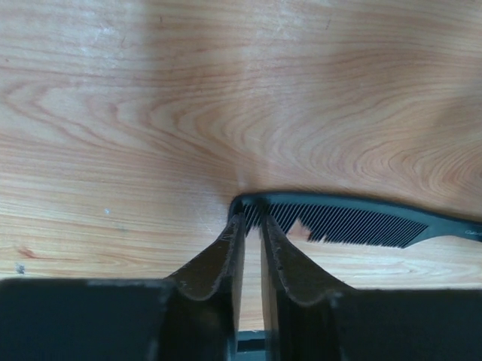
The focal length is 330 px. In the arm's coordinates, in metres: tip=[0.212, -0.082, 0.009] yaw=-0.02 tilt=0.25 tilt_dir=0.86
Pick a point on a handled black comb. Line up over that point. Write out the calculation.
Handled black comb: at (343, 218)
Going straight down, the gripper lands at: (250, 215)
Gap right in the image ≈ 0.047 m
Gap up in the image ≈ -0.010 m
Image right, in the arm's axes = (cos(yaw), sin(yaw)) = (cos(-0.02), sin(-0.02)) = (1.000, -0.020)
Image up, in the arm's axes = (-sin(yaw), cos(yaw)) = (0.020, 1.000)
Move = gap right * image right + gap up * image up = 0.047 * (1.000, -0.020) + (-0.010) * (0.020, 1.000) = (0.047, -0.011) m
Target = tip + move = (0.212, -0.082) + (0.047, -0.011) = (0.259, -0.093) m
Length of the move = sqrt(0.047^2 + (-0.011)^2) = 0.048 m
Already lined up (within 0.02 m)? 0.048 >= 0.02, so no
